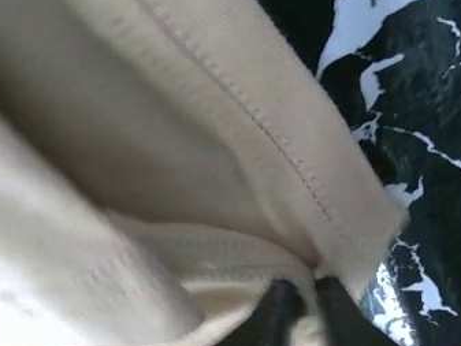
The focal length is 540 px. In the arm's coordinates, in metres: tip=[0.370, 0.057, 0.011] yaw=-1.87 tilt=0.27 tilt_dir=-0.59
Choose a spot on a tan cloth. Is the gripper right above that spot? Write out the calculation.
Tan cloth: at (125, 60)
Where the gripper would land: (305, 287)
Offset right in the image ~ -0.035 m
Offset up in the image ~ 0.066 m
Image right, in the arm's axes = (cos(yaw), sin(yaw)) = (cos(-1.87), sin(-1.87)) = (-0.295, -0.956)
Image up, in the arm's axes = (-sin(yaw), cos(yaw)) = (0.956, -0.295)
Move = offset right * image right + offset up * image up = -0.035 * (-0.295, -0.956) + 0.066 * (0.956, -0.295) = (0.073, 0.014) m
Target = tip + move = (0.370, 0.057) + (0.073, 0.014) = (0.443, 0.071) m
Distance to move = sqrt(0.073**2 + 0.014**2) = 0.074 m
Lined up (within 0.02 m)? 0.074 >= 0.02, so no
